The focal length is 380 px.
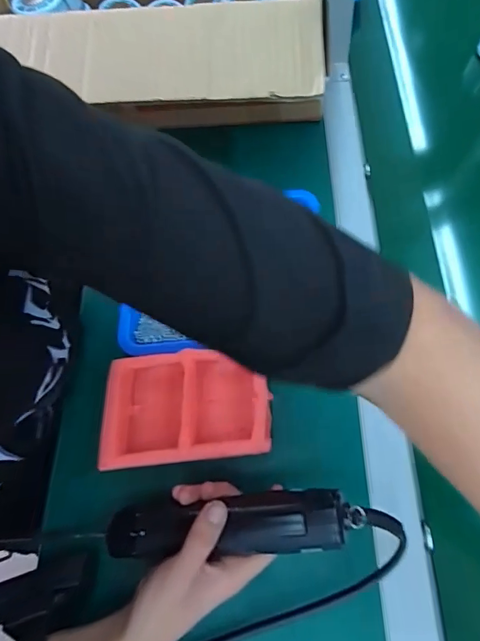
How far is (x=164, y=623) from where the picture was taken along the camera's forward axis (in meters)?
0.34

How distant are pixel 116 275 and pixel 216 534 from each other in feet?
0.69

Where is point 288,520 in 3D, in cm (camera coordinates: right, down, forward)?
(4.3, 13.8, 31.7)

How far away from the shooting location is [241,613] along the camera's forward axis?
1.288 feet

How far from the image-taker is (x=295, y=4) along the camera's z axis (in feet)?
0.99

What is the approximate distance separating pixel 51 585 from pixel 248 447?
0.18 metres

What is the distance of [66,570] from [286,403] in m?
0.22

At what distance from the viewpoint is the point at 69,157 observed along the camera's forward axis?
172 mm

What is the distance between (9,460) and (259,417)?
195 mm

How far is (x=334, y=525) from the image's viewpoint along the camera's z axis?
12.14 inches

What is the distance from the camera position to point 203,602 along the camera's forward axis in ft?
1.09

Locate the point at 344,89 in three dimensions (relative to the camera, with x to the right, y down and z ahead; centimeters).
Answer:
(15.7, -34.6, 48.8)

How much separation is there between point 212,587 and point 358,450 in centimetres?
15.2

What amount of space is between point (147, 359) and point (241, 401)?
0.10 meters

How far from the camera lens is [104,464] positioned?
1.285 ft

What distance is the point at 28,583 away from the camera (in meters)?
0.39

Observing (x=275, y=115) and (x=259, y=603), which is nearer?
(x=259, y=603)

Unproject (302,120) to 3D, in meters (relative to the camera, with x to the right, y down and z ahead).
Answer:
(0.086, -0.273, 0.462)

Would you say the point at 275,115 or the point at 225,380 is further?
the point at 275,115

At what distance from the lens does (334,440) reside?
0.38 meters
